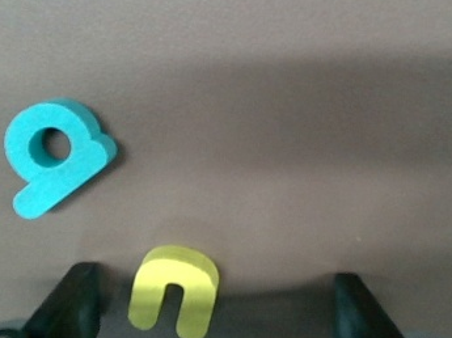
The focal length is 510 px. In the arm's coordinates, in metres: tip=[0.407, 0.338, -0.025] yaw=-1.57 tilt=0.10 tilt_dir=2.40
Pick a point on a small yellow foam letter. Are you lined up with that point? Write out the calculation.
Small yellow foam letter: pixel (186, 267)
Where the gripper would land: (221, 287)
Error right in the picture ≈ -0.006 m
Error up in the picture ≈ 0.019 m
Picture right, in the arm's axes = (cos(yaw), sin(yaw)) = (cos(-1.57), sin(-1.57)) = (0.001, -1.000)
Picture up, in the arm's axes = (-sin(yaw), cos(yaw)) = (1.000, 0.001)
Move = error right · picture right + error up · picture up = -0.006 · (0.001, -1.000) + 0.019 · (1.000, 0.001) = (0.019, 0.006) m
New position = tip + move = (0.407, 0.338) + (0.019, 0.006) = (0.426, 0.344) m
Length of the move = √(0.019² + 0.006²) = 0.01992 m
Lined up (within 0.02 m)? 0.01992 < 0.02, so yes
